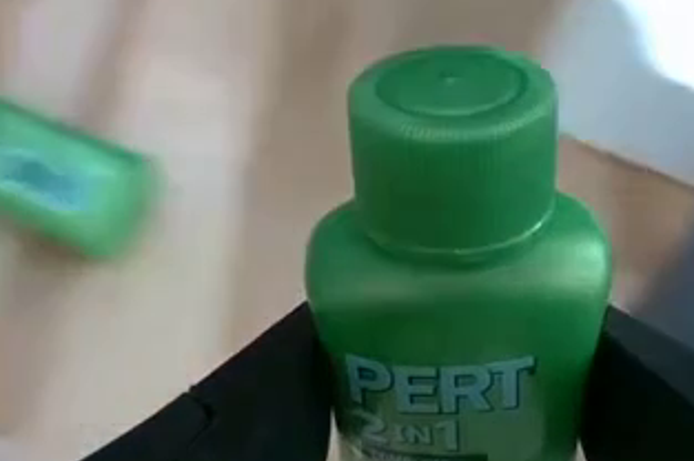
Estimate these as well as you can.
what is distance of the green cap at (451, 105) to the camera 7.9 centimetres.
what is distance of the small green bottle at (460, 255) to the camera 8.1 centimetres.
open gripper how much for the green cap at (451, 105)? Close to 2.3 centimetres.
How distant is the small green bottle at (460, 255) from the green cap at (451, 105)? Estimated: 1.7 centimetres.
